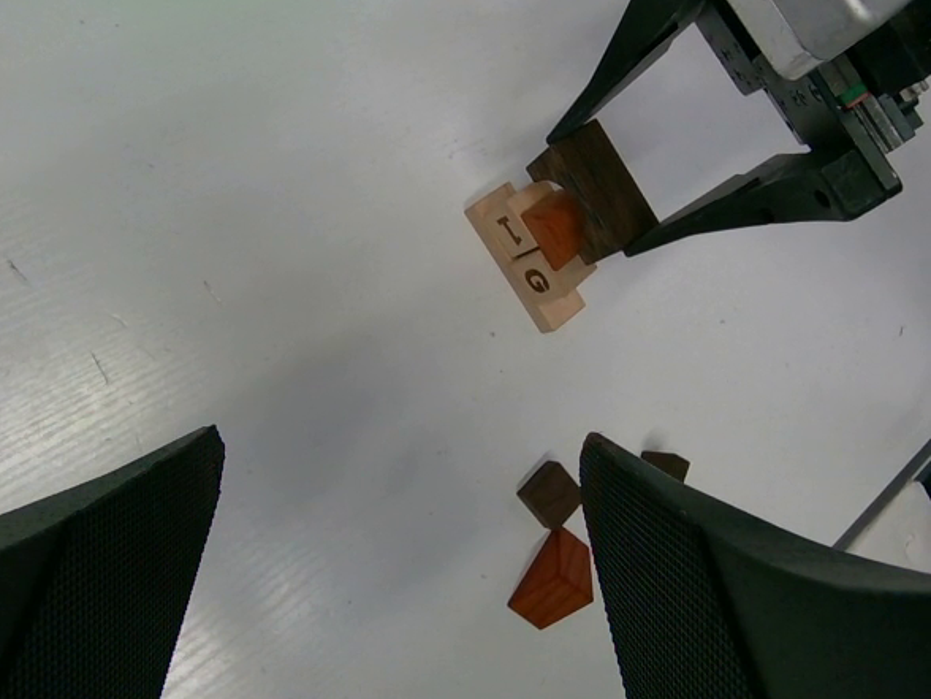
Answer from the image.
Operator: If the picture were mirrored top-to-bottom, would the reddish-brown cube seen at (556, 588) then sit nearer the bottom edge than the dark brown rectangular wooden block seen at (585, 164)?
Robot: no
Operator: If paint floods the photo upward from the bottom, does the reddish-brown cube seen at (556, 588) stay clear of it longer than the dark brown rectangular wooden block seen at (585, 164)?
Robot: no
